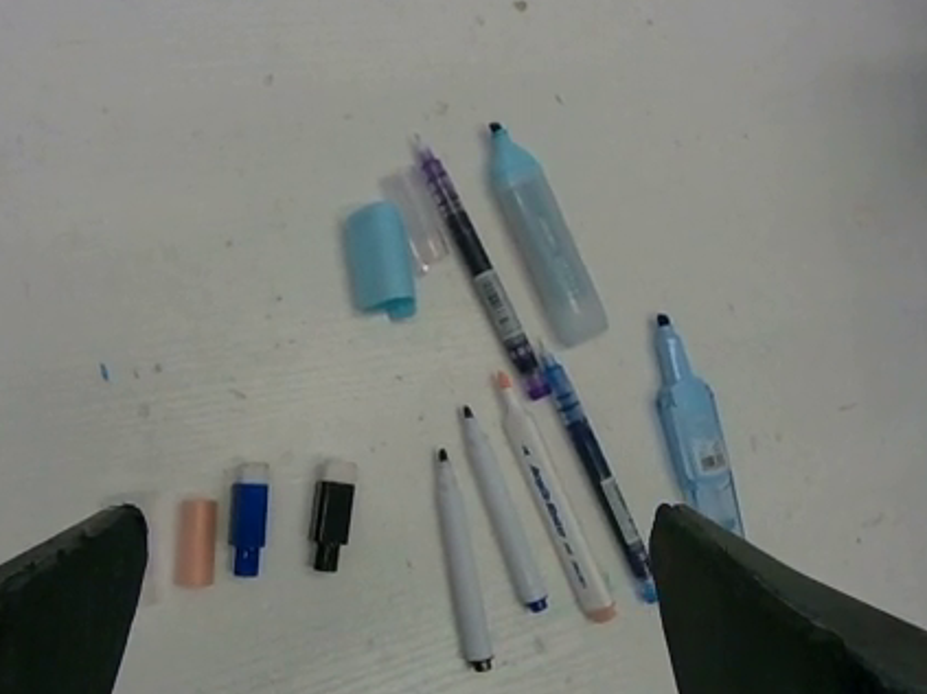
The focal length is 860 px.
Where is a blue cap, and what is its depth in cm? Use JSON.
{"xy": [378, 237], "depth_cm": 33.0}
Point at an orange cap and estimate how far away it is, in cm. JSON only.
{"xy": [196, 539], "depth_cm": 30.0}
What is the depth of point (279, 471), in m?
0.32
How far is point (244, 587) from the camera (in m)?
0.31
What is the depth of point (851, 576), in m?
0.41
